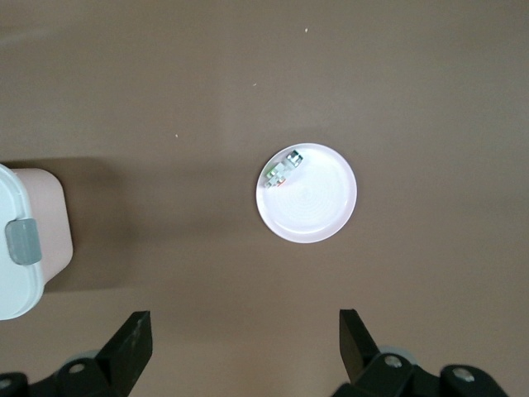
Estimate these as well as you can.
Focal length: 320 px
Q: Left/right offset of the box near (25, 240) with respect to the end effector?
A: The side offset from the fingertips to the box near (25, 240) works out to 326 mm to the left.
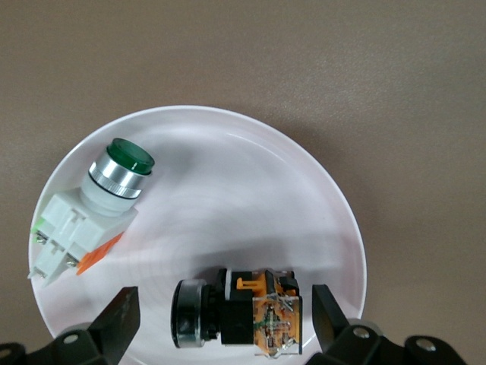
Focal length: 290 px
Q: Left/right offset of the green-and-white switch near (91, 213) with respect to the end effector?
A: The side offset from the fingertips to the green-and-white switch near (91, 213) works out to 63 mm to the left.
